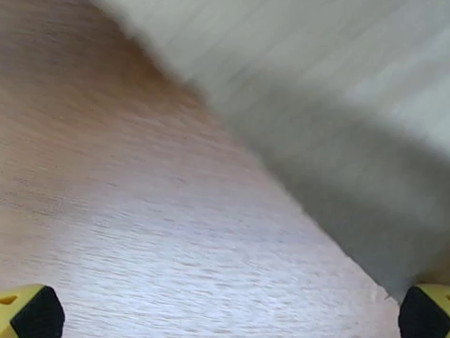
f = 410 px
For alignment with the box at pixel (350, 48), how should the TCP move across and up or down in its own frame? right by 0.018 meters, up by 0.063 meters
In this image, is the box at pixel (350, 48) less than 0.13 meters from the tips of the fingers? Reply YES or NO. YES
